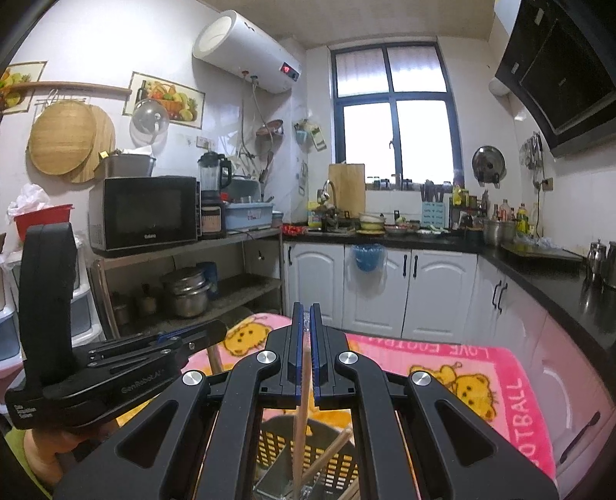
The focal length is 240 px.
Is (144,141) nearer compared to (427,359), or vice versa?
(427,359)

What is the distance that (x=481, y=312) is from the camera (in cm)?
90.7

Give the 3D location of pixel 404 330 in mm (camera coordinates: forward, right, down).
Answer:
(1349, 622, 493)

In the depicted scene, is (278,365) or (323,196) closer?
(278,365)

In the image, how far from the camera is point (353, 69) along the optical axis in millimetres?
1814

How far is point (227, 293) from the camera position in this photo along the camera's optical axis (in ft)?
4.440

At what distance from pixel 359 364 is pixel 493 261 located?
3.582ft

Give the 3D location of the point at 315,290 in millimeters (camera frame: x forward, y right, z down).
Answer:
(1569, 65, 253)

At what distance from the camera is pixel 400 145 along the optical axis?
1.750 meters

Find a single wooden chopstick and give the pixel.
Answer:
(299,419)

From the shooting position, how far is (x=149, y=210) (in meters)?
0.727

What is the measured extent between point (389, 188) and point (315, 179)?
0.645 meters

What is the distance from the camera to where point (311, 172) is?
202.7 cm

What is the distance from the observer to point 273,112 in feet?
5.724

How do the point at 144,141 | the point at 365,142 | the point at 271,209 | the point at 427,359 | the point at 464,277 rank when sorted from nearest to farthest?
1. the point at 427,359
2. the point at 144,141
3. the point at 464,277
4. the point at 271,209
5. the point at 365,142

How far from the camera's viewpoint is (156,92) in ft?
3.066

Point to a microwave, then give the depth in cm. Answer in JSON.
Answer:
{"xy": [144, 210], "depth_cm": 71.0}

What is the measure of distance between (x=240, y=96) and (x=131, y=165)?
1.257 meters

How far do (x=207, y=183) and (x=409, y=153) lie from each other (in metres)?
1.588
